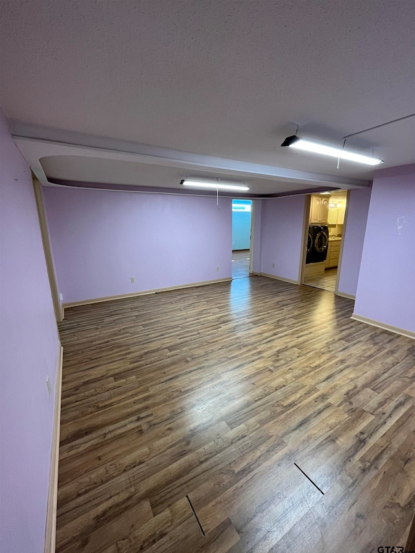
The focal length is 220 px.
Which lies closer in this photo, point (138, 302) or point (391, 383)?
point (391, 383)

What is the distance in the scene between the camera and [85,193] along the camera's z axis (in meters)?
4.41

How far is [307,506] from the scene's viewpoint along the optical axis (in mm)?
1330

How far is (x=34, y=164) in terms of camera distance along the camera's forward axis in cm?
244

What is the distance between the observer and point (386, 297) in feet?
11.4

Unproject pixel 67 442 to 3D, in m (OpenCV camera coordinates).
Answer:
(-1.09, 1.30, 1.74)

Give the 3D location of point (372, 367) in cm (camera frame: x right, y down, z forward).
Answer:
(194, 107, 261)

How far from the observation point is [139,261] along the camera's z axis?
17.0ft

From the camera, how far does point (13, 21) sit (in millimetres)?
815

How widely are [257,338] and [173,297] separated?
2.48 m

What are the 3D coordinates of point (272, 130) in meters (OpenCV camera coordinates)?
(0.54, -1.21, 1.84)

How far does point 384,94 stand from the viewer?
132 centimetres

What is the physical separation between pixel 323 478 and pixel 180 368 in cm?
159

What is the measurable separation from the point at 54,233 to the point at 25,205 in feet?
8.49

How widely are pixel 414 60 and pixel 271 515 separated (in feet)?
8.17

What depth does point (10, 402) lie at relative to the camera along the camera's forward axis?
36.9 inches

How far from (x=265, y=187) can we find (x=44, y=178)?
13.6 ft

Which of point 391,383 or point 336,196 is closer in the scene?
point 391,383

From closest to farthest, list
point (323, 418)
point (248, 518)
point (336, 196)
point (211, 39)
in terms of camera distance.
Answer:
point (211, 39), point (248, 518), point (323, 418), point (336, 196)

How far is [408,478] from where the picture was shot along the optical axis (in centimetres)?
148

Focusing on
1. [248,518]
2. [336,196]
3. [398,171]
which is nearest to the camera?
[248,518]

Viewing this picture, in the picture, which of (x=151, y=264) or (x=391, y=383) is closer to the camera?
(x=391, y=383)

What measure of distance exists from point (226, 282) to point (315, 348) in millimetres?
3563
